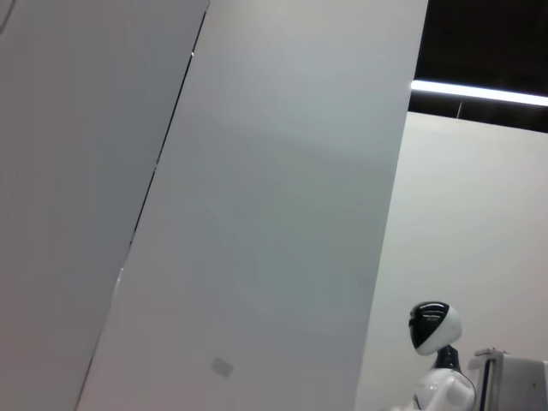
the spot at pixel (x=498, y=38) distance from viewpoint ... 132.4 in
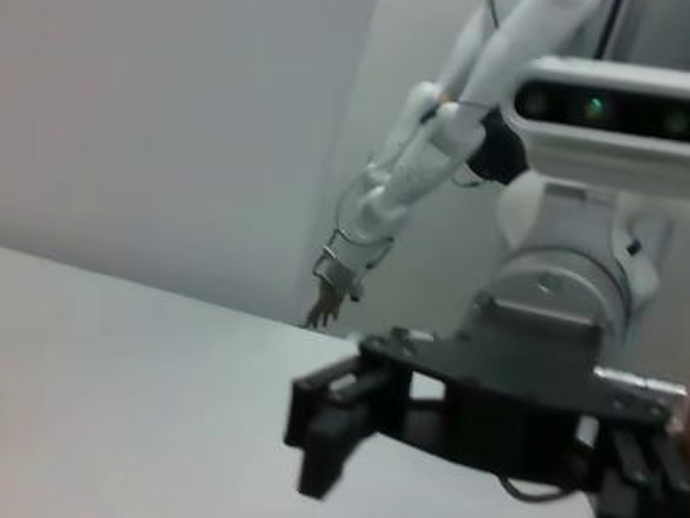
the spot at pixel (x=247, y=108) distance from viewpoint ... 31.0 in
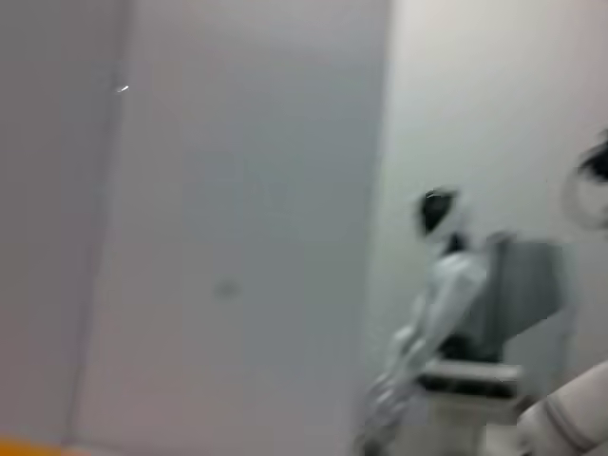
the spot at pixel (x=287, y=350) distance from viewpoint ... 33.2 in
